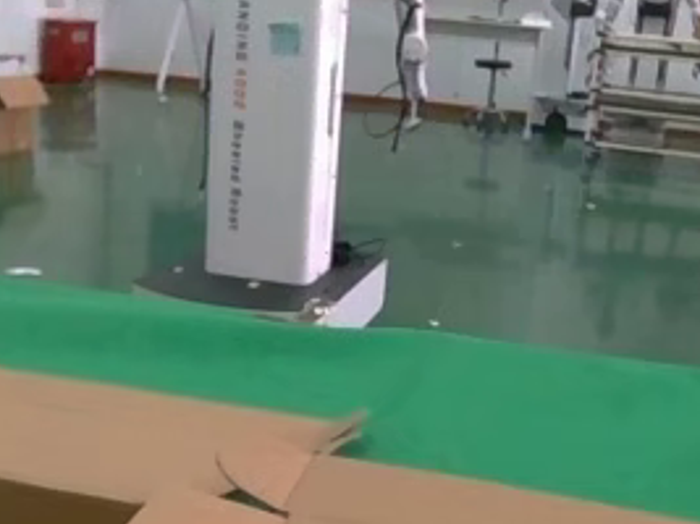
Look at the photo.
depth from camera for point (x=184, y=9)
a) 4.53 metres
b) 6.94 metres
c) 2.95 metres
d) 10.65 metres
-> b
what's the real distance point (x=470, y=176) to point (x=192, y=218)
a) 2.74 metres
b) 1.62 metres
c) 0.95 metres
-> b
Guess how far point (x=294, y=459) is from the lens.
a) 0.55 metres
b) 1.17 metres
-> a
